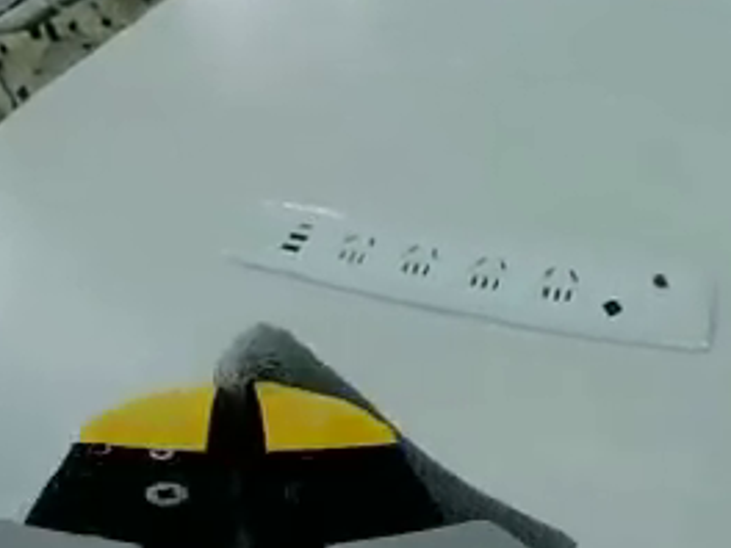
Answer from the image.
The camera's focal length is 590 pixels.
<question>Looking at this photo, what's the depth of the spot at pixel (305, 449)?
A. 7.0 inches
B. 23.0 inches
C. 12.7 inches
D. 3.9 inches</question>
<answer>D.</answer>
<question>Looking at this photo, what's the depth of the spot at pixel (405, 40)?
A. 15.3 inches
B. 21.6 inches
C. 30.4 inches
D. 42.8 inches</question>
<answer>B.</answer>
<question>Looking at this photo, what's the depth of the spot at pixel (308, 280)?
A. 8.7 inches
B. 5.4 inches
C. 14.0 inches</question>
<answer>C.</answer>
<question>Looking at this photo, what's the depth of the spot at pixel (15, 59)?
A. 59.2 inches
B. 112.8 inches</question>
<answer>B.</answer>
